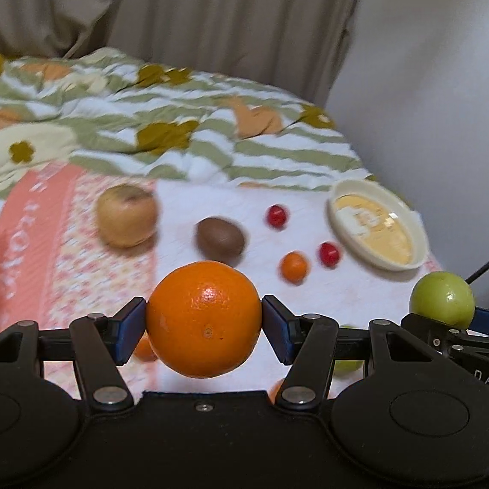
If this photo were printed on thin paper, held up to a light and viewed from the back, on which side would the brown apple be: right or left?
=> right
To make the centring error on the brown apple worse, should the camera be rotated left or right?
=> right
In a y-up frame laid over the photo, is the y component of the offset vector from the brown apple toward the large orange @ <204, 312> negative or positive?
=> negative
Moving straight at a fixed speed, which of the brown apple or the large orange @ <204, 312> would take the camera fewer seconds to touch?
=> the large orange
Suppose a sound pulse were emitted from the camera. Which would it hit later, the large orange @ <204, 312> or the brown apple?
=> the brown apple
